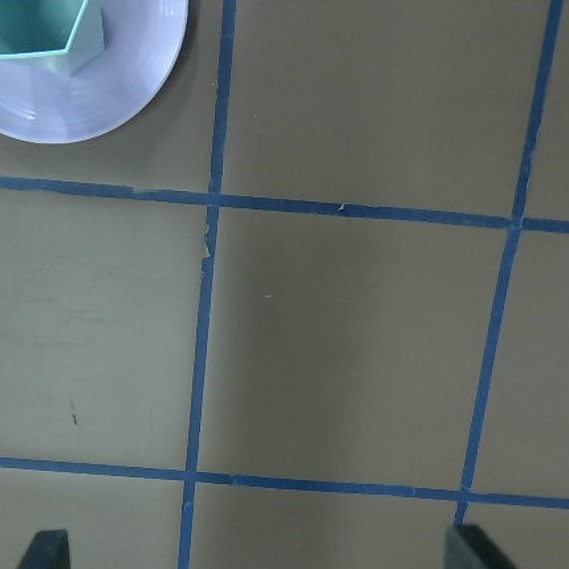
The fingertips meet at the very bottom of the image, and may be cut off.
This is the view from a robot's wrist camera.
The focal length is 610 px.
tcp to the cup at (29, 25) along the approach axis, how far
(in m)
0.327 meters
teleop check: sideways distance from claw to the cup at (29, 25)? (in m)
0.146 meters left
